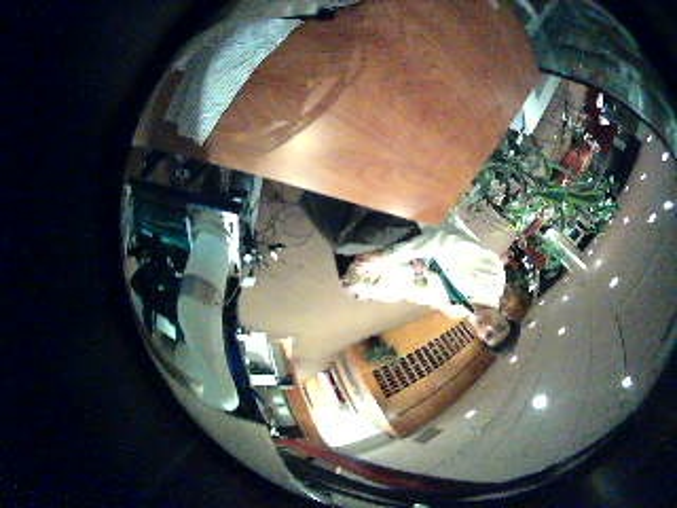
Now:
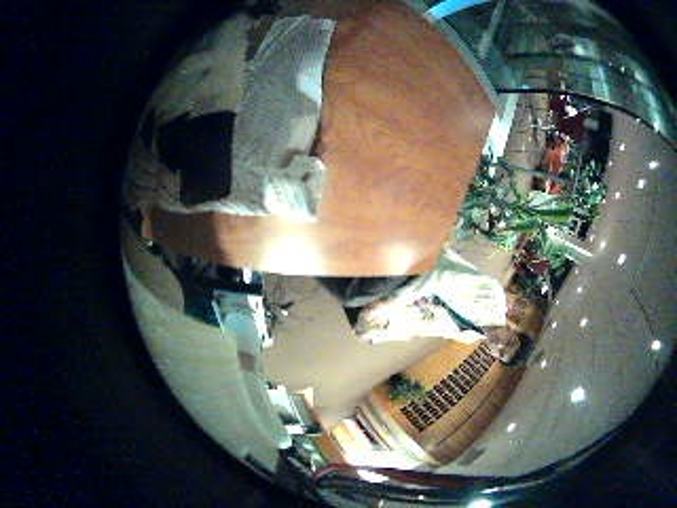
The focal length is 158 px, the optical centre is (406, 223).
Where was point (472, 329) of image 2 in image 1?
[462, 304]
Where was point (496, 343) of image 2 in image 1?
[485, 324]
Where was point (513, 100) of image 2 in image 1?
[552, 83]
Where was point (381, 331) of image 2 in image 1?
[370, 286]
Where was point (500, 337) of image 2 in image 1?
[490, 318]
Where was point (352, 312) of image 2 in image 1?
[342, 261]
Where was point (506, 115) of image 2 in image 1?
[543, 95]
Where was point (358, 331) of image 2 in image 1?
[345, 282]
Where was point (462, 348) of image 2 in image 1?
[443, 322]
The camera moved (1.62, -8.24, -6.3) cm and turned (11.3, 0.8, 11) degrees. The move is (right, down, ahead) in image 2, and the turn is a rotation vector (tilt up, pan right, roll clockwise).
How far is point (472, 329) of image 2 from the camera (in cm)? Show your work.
Match in image 1: (462, 304)
Lens distortion: too large to triangulate
Depth by eye ≈ 74.2 cm
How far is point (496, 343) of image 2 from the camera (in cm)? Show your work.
Match in image 1: (485, 324)
Lens distortion: too large to triangulate
Depth by eye ≈ 56.8 cm
